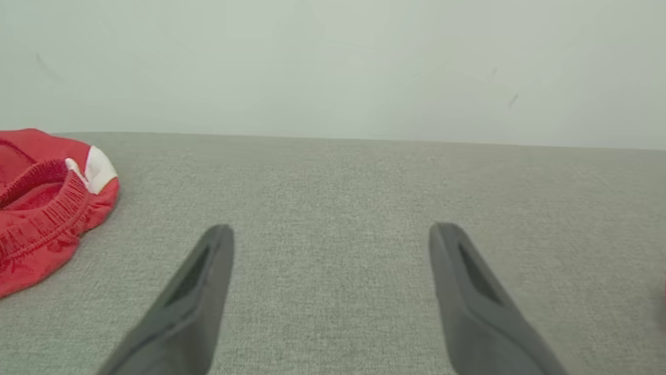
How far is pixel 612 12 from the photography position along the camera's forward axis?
1.957 ft

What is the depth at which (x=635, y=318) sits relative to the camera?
9.94 inches

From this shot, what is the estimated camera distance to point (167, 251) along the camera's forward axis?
285 millimetres

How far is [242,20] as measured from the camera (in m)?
0.587

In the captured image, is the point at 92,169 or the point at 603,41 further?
the point at 603,41

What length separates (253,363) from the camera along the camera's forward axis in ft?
0.710

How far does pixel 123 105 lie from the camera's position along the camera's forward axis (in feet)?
2.036

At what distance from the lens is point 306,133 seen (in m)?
0.647

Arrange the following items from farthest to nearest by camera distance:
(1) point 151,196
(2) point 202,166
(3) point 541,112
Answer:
(3) point 541,112
(2) point 202,166
(1) point 151,196

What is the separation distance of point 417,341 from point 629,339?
0.109 meters

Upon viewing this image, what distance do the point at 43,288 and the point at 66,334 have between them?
0.139 feet

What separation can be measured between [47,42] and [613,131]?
73.1 centimetres

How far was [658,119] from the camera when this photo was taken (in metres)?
0.652

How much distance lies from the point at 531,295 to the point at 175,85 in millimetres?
502

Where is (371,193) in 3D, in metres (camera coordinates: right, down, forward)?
(0.028, 0.005, 0.356)

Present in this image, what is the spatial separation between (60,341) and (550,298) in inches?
9.98

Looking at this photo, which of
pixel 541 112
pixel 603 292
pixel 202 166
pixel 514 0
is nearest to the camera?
pixel 603 292

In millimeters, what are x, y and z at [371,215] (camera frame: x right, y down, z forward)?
(26, 19, 327)

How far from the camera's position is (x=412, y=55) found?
2.005 feet

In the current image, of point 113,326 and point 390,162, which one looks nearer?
point 113,326

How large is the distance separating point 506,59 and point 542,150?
199 millimetres

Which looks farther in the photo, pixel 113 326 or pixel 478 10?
pixel 478 10

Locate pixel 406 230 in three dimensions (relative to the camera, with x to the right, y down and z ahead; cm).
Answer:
(4.7, 2.8, 31.2)
